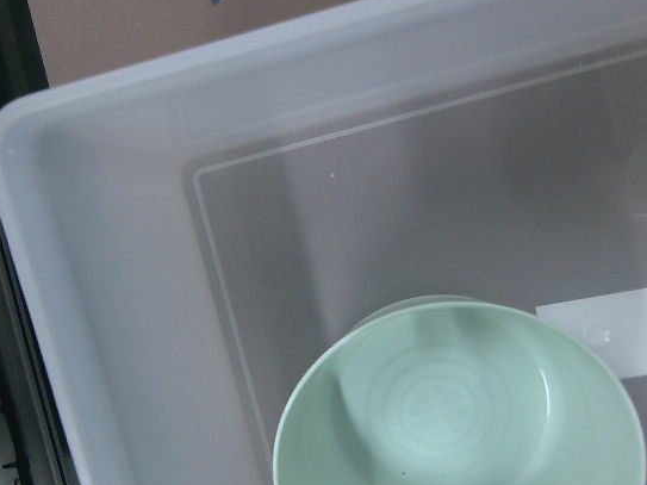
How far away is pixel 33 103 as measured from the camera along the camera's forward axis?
13.0cm

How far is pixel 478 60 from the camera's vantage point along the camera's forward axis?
215 millimetres

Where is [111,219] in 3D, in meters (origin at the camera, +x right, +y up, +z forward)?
(-0.083, 0.009, 0.218)

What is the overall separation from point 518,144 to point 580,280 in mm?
59

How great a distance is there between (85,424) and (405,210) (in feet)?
0.452

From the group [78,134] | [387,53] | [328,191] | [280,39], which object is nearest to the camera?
[280,39]

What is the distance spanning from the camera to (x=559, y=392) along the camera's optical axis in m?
0.216

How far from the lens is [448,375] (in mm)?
226

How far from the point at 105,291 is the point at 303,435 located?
0.093m

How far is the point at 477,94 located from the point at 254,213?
0.331 ft

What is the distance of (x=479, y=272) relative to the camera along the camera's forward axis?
22.3 centimetres

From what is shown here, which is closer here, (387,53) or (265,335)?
(387,53)

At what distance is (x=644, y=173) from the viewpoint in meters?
0.213

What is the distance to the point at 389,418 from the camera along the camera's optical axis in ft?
0.757

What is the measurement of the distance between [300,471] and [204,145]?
0.438ft

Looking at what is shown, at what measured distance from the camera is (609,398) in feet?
0.626

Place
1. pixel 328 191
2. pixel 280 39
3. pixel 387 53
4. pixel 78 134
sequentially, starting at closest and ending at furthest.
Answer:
pixel 280 39
pixel 78 134
pixel 387 53
pixel 328 191

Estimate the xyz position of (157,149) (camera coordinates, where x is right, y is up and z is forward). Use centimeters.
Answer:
(-6.7, 3.7, 22.3)

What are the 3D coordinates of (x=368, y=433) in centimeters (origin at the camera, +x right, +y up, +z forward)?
(1.9, -7.9, 23.1)

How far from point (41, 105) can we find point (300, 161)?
0.112 metres

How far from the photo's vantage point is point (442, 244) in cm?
22.3

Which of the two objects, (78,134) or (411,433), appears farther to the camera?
(411,433)
